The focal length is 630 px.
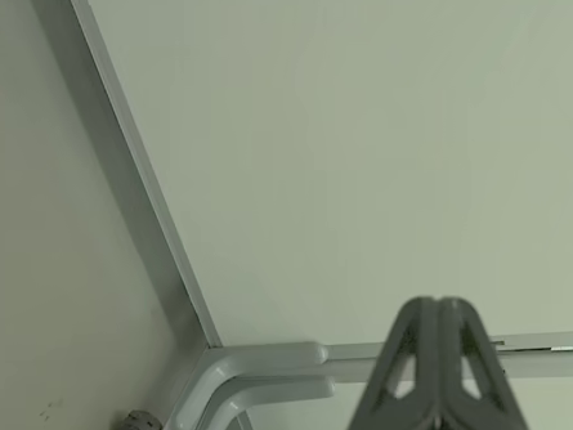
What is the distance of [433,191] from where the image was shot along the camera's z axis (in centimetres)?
76.6

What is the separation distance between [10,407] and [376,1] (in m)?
0.565

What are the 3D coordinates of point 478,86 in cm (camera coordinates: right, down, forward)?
(21.3, -14.4, 69.2)

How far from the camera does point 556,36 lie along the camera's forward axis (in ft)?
2.111

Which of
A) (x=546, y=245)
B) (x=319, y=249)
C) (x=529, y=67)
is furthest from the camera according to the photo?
(x=319, y=249)

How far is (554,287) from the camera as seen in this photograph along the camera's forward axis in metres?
0.786

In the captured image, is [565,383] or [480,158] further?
[565,383]

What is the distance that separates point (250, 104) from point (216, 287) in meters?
0.279

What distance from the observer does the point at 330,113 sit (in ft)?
2.474

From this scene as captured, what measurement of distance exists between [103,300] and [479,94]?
530 millimetres

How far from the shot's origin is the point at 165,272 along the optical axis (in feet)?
3.233

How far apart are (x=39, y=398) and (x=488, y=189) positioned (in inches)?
22.08

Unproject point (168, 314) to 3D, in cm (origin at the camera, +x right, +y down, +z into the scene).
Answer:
(-17.0, 15.0, 98.5)

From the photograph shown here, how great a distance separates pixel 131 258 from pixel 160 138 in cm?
19.0

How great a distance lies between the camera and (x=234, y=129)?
2.613 ft

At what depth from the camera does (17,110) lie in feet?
2.506

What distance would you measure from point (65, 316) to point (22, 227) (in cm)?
11.3

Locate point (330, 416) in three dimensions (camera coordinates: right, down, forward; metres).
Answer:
(0.070, 0.321, 0.991)

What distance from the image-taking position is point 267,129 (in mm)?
785

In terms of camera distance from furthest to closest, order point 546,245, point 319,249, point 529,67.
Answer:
point 319,249
point 546,245
point 529,67

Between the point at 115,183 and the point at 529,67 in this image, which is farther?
the point at 115,183

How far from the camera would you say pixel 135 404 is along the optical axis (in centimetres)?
88.6
